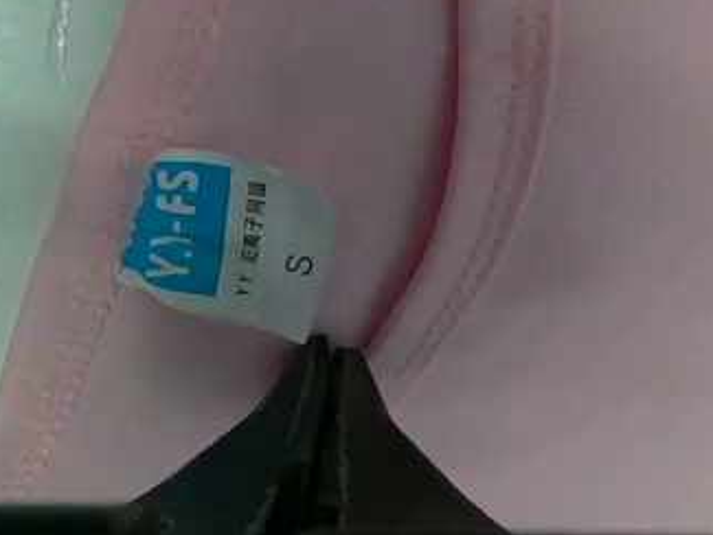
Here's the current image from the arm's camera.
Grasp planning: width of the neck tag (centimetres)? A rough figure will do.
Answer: The estimated width of the neck tag is 3 cm.
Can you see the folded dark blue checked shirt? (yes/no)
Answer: no
